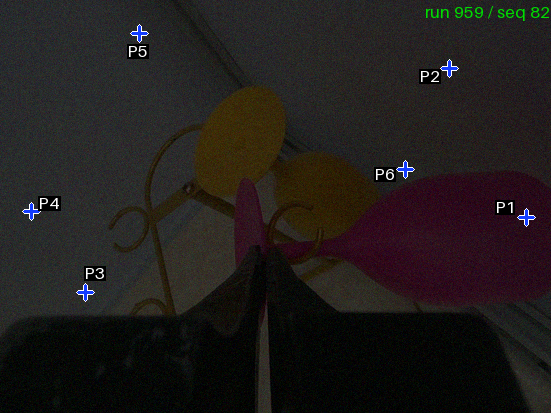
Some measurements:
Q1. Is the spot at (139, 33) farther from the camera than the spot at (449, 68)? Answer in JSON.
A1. {"value": true}

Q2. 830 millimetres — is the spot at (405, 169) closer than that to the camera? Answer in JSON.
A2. {"value": true}

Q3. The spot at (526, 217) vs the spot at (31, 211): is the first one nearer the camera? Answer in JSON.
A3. {"value": true}

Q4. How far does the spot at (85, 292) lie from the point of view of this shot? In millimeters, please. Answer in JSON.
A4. {"value_mm": 660}

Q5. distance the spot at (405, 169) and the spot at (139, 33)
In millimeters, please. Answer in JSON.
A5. {"value_mm": 392}

